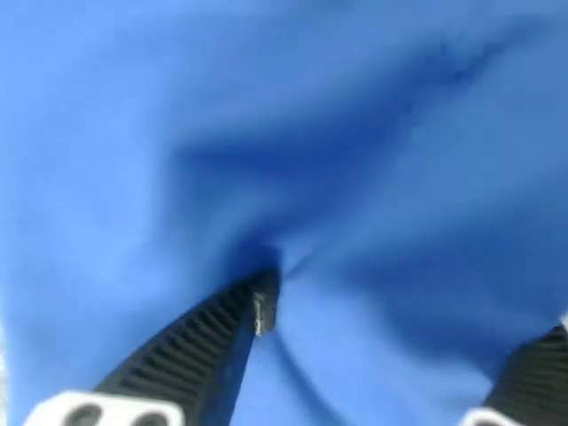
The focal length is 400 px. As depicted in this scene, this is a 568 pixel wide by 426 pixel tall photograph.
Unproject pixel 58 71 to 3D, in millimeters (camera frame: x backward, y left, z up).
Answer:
(-102, 59, 36)

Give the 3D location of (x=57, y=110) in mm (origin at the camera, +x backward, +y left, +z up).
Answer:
(-107, 62, 27)

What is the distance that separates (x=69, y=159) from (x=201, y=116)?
4.0 cm

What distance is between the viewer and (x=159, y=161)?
0.11 meters

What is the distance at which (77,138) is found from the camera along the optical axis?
110mm

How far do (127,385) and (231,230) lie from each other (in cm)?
5.0

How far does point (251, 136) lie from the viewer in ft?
0.35

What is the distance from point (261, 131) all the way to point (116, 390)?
0.07 m

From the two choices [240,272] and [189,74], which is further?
[240,272]

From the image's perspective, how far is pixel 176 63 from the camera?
9.9 centimetres

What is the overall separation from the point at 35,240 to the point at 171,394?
7.3 centimetres

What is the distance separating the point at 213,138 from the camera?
10.8 cm

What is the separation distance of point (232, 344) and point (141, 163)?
0.180 feet

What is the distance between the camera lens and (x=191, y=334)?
9.7cm

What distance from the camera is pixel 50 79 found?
0.10 meters

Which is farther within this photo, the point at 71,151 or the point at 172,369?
the point at 71,151

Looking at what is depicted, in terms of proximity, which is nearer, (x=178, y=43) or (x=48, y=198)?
(x=178, y=43)

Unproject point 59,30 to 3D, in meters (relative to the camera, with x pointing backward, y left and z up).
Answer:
(-0.097, 0.056, 0.044)

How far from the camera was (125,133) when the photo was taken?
10.9 centimetres

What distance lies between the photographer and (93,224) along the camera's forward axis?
0.12 metres

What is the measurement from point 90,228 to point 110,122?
3.4 cm
